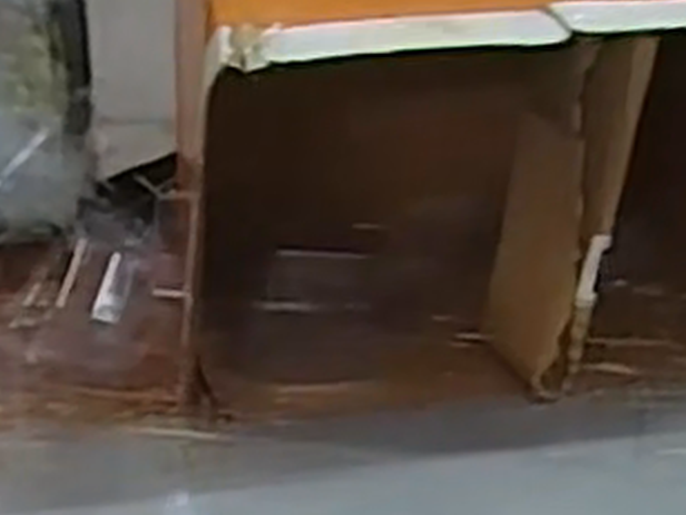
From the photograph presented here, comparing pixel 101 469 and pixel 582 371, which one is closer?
pixel 101 469

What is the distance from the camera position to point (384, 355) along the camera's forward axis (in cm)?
77.9

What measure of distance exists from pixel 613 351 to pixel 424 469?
6.78 inches

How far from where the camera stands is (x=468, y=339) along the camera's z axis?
2.629 feet

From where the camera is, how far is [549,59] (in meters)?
0.696

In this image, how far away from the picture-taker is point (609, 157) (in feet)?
2.308

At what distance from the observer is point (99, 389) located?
762mm

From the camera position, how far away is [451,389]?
754mm

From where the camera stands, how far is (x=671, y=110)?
1.057m

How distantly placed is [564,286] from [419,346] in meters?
0.101

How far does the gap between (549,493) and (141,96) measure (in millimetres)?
440

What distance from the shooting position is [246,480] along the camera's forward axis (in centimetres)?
67.2

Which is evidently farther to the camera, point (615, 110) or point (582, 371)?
point (582, 371)

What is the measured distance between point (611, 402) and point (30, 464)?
300 mm

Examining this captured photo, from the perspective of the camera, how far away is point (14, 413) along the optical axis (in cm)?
72.8

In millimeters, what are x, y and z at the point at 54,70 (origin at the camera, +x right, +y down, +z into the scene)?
(-182, -118, 917)

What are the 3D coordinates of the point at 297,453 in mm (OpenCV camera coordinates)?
(-22, 96, 696)

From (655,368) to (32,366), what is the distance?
0.339m

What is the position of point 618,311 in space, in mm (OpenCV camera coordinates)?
(167, 32, 859)

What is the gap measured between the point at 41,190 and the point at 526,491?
40.3cm
